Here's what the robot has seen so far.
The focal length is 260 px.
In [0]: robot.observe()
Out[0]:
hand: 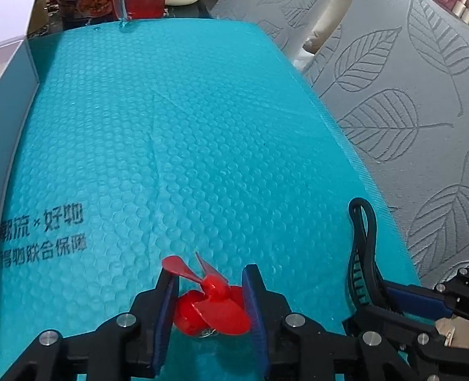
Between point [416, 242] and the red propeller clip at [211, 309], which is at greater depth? Point [416, 242].
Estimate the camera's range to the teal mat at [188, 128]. ~19.5cm.
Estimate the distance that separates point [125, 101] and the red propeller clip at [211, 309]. ~18.0cm.
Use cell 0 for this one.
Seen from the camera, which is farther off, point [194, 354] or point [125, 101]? Point [125, 101].
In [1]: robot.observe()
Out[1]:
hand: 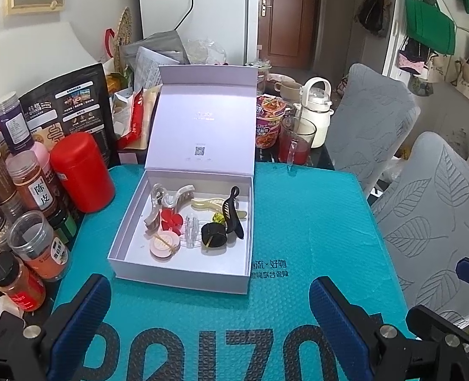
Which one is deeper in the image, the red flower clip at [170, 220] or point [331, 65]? Point [331, 65].
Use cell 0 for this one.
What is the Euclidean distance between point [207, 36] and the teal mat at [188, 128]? ~15.0cm.
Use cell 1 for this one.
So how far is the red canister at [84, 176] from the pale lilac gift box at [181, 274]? ~26.9cm.
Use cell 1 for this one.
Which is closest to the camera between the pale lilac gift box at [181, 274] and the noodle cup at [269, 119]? The pale lilac gift box.
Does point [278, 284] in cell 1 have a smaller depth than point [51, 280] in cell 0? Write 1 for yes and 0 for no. 0
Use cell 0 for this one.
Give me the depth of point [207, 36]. ~26.6cm.
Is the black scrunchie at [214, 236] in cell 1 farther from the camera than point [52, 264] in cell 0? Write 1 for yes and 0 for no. 1
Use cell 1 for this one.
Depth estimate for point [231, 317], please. ~36.3cm.
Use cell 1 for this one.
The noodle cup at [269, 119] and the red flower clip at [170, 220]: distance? ~35.2cm.
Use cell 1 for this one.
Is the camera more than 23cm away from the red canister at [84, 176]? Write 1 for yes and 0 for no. 1
